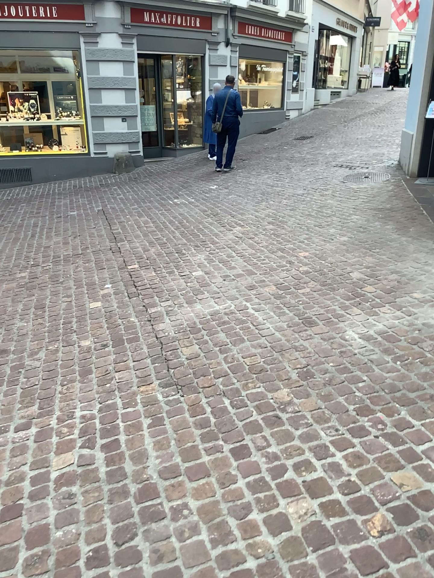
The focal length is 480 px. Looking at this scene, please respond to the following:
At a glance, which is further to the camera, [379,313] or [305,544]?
[379,313]

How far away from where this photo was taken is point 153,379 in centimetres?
272

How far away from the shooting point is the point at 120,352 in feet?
10.1

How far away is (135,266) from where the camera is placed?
462cm

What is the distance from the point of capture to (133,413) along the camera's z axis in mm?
2438

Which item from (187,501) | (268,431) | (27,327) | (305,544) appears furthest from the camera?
(27,327)

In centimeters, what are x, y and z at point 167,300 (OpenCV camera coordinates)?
(-38, 14, 377)

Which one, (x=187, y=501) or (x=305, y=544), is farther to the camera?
(x=187, y=501)

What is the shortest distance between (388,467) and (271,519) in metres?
0.53

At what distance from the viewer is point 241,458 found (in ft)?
6.73

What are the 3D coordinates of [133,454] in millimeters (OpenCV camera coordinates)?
(-370, 767, 2150)

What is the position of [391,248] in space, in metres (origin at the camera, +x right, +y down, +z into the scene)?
(1.60, -0.31, 4.40)

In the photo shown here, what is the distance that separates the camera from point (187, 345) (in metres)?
3.06

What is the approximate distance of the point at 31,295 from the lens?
4258 mm

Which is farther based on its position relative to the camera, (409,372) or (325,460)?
(409,372)

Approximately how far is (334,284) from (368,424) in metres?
1.69

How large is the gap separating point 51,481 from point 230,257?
2863mm

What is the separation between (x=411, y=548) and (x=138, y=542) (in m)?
0.94

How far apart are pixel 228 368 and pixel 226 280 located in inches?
54.7

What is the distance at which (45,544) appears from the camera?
5.83 ft

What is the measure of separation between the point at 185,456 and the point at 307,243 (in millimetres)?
3044

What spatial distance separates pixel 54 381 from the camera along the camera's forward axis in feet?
9.30

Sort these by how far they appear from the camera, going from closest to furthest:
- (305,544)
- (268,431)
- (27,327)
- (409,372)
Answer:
(305,544) → (268,431) → (409,372) → (27,327)
